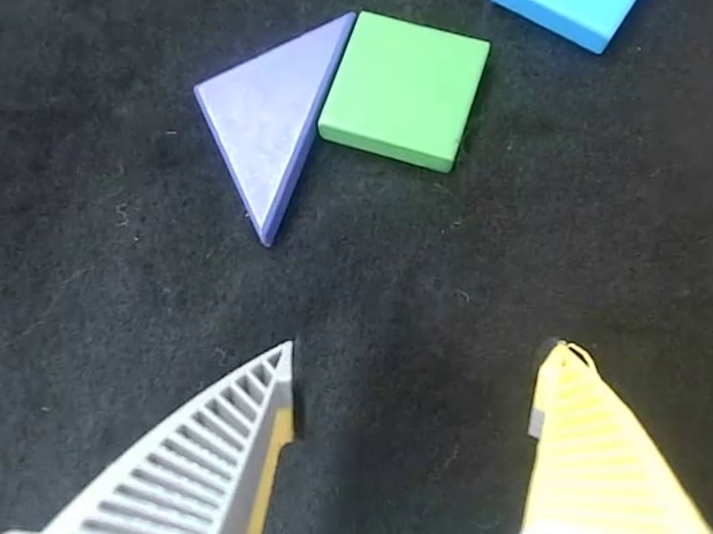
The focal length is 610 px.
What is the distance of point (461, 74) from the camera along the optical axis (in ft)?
0.532

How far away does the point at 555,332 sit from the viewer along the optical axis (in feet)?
0.520

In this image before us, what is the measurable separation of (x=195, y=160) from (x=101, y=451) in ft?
0.267

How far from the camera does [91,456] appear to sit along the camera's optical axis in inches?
6.16

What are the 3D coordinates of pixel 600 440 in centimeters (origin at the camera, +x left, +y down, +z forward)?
(-4.1, 3.0, 10.6)

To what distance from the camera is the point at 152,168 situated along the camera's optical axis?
0.168m

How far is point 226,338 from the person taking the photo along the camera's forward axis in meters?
0.160

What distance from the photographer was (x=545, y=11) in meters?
0.167

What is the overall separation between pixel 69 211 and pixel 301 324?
72mm

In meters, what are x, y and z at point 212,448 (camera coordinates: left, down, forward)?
(0.023, 0.029, 0.098)

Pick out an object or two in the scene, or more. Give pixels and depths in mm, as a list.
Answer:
- table [49,354]: 161 mm
- purple triangle [261,118]: 164 mm

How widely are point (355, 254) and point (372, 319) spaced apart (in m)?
0.018

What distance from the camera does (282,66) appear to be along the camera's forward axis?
16.6 cm

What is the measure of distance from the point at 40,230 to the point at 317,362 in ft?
0.280

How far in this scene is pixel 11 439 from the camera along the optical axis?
0.158m
